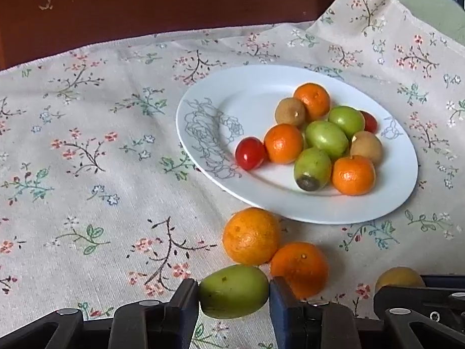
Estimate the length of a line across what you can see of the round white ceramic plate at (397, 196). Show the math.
Actual size ≈ 20.6 cm
Opposite edges: (178, 101), (417, 184)
Size in pixels = √((417 - 178)² + (184 - 101)²) = 253 px
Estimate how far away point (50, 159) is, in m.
0.262
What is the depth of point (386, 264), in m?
0.237
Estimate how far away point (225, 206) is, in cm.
25.5
